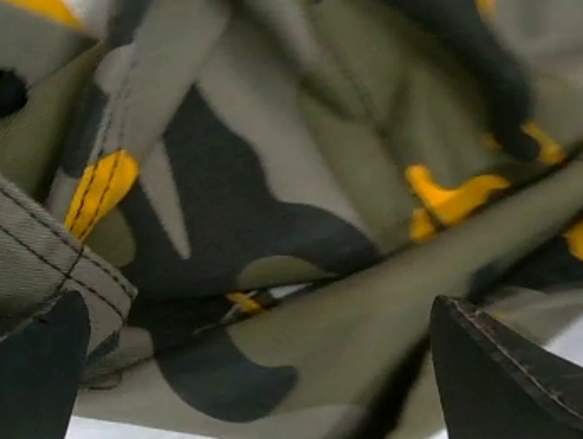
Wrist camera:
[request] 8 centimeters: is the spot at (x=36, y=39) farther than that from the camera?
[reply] Yes
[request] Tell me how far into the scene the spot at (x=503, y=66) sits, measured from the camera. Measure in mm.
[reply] The depth is 185 millimeters.
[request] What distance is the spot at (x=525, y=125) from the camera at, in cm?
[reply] I'd estimate 19.7 centimeters.
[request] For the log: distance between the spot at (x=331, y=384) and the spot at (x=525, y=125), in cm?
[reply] Approximately 9.6 centimeters.
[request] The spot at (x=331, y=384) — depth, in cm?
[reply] Around 19.4 centimeters.
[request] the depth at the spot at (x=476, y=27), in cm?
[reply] Around 18.0 centimeters.
